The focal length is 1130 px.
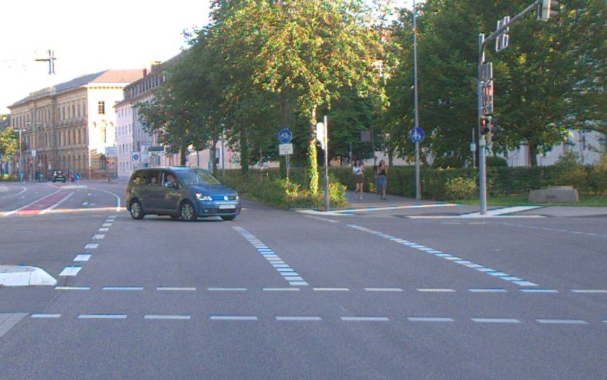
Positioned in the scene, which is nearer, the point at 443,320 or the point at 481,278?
the point at 443,320

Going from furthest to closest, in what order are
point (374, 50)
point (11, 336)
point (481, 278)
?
point (374, 50)
point (481, 278)
point (11, 336)

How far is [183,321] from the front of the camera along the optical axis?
1159 centimetres

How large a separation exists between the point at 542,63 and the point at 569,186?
5.76 meters

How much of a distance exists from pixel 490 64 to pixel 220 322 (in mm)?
35231

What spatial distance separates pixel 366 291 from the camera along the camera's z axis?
14.8 metres

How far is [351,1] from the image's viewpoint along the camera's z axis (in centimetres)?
4179

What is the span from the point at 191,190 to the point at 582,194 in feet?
56.6

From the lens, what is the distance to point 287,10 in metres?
43.1

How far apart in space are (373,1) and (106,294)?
97.0ft

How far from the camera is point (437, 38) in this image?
156 ft

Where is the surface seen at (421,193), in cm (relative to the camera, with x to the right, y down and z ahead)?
(498, 14, 4861)

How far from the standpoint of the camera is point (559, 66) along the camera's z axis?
4496cm

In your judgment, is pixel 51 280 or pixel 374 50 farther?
pixel 374 50

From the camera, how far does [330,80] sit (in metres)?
43.4

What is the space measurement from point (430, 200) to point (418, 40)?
1288 cm

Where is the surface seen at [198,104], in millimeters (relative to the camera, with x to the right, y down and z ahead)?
(-6646, -5150, 71145)

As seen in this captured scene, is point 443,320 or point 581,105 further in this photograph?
point 581,105

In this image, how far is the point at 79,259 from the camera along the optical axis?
64.9 feet

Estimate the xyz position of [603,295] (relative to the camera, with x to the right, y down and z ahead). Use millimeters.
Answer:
(3789, 1271, 14777)

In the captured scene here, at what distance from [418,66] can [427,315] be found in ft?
121

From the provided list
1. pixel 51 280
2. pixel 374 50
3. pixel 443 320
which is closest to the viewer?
pixel 443 320

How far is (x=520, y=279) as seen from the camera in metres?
16.6
